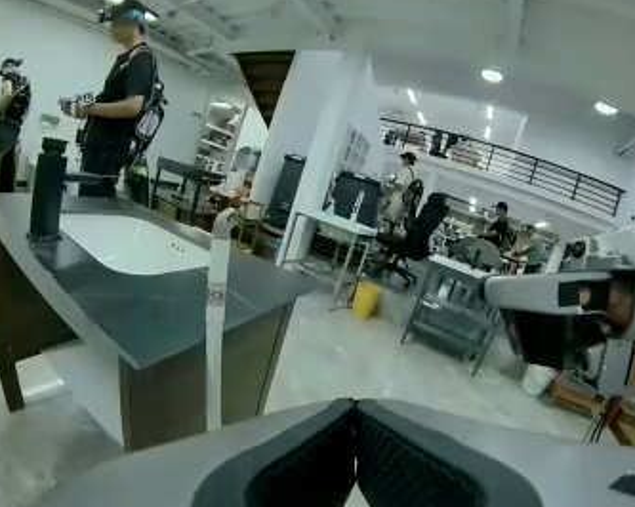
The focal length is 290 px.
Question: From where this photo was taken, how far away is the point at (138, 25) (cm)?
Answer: ~127.4 cm

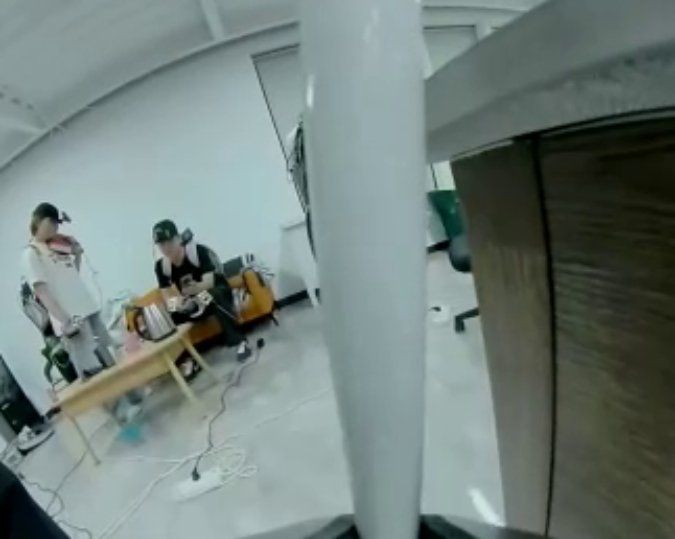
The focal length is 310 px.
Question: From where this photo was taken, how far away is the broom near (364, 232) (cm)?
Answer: ~6.6 cm

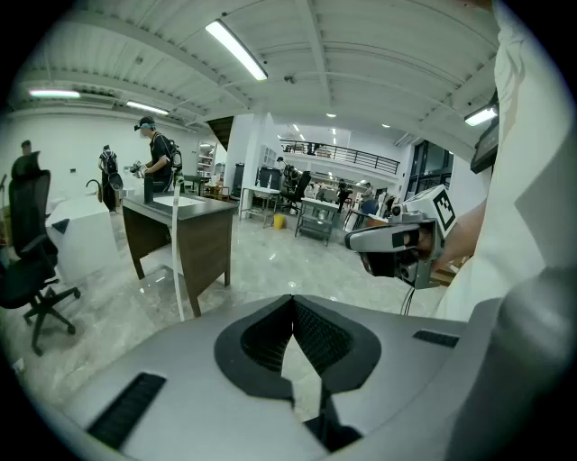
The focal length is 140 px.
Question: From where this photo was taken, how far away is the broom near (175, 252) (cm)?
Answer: ~50.2 cm

